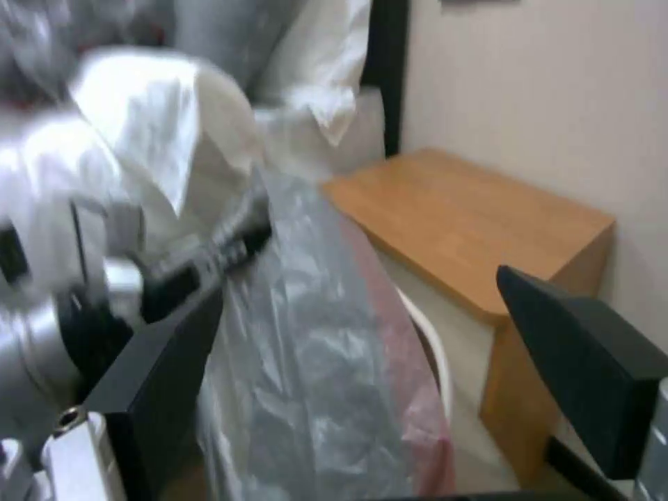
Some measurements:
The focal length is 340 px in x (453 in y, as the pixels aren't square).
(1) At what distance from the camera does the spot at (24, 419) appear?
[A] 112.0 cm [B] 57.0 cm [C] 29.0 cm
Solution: [C] 29.0 cm
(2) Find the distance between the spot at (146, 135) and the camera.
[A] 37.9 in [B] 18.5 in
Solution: [B] 18.5 in
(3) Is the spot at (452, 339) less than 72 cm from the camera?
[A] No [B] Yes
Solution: [B] Yes
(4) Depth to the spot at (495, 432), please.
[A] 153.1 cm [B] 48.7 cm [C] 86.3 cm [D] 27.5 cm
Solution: [B] 48.7 cm
